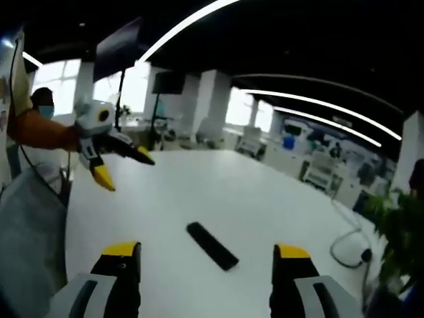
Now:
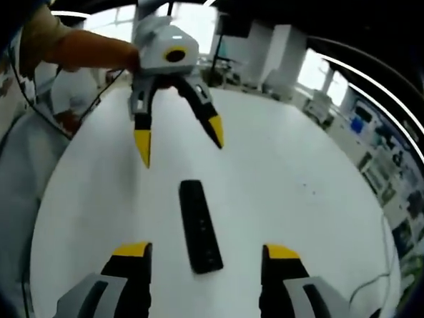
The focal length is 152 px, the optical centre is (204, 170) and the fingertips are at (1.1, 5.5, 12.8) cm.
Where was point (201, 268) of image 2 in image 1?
[227, 265]
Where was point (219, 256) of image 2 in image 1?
[232, 255]
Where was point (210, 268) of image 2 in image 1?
[231, 263]
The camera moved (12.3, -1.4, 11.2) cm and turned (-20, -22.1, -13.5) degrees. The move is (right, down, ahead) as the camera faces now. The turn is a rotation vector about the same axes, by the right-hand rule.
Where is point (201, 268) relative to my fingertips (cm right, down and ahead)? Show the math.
In image 1: (227, 265)
Lens distortion: large, but it mostly cancels out here
Corrected for the turn = (227, 265) rotated by (20, 22.1, 13.5) degrees = (268, 217)
Shift in x = 268 - 201 = 67 px
Pixels from centre = 268 - 204 = 64 px
Depth = (focal length · move right - pixels from centre · move ahead) / shift = (152 · 12.3 - 64 · 11.2) / 67 = (1869.6 - 716.8) / 67 = 1152.8 / 67 = 17.2 cm
Right of the camera ≈ -0.4 cm
Down from the camera ≈ 13.0 cm
From the fingertips = (right, down, depth) - fingertips = (-0.4, 13.0, 17.2) - (1.1, 5.5, 12.8) = (-1.5, 7.5, 4.4) cm
Between the fingers? no
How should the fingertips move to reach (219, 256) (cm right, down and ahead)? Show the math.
In image 1: (232, 255)
Lens distortion: large, but it mostly cancels out here
Corrected for the turn = (232, 255) rotated by (20, 22.1, 13.5) degrees = (276, 212)
Shift in x = 276 - 219 = 57 px
Pixels from centre = 276 - 204 = 72 px
Depth = (focal length · move right - pixels from centre · move ahead) / shift = (152 · 12.3 - 72 · 11.2) / 57 = (1869.6 - 806.4) / 57 = 1063.2 / 57 = 18.7 cm
Right of the camera ≈ 2.1 cm
Down from the camera ≈ 12.1 cm
From the fingertips = (right, down, depth) - fingertips = (2.1, 12.1, 18.7) - (1.1, 5.5, 12.8) = (1.0, 6.6, 5.9) cm
Between the fingers? no
